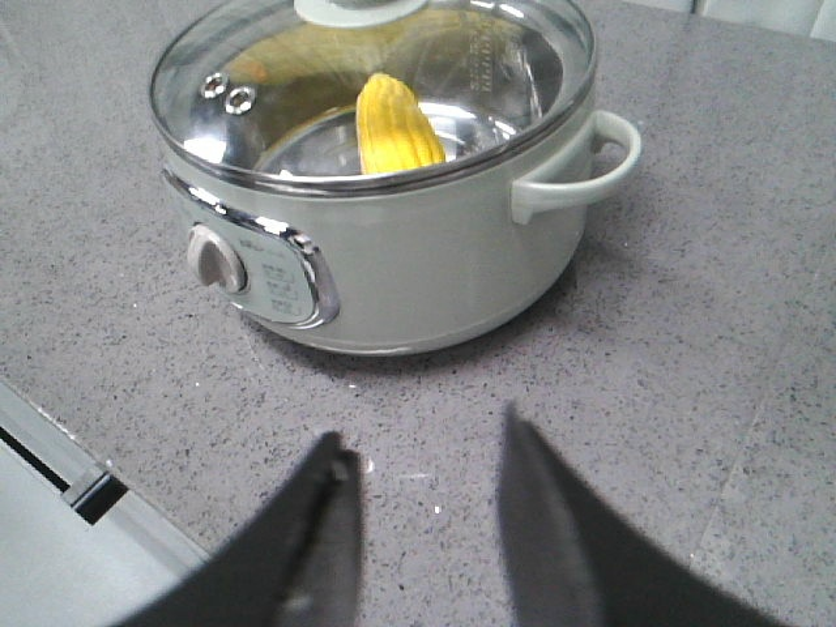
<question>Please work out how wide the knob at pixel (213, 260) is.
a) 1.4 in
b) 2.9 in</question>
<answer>a</answer>
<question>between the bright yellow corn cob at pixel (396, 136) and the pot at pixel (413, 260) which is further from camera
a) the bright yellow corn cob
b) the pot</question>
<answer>a</answer>
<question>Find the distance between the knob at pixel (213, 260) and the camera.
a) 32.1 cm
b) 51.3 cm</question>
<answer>a</answer>
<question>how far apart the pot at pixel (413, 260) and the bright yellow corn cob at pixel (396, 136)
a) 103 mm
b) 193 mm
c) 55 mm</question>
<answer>a</answer>
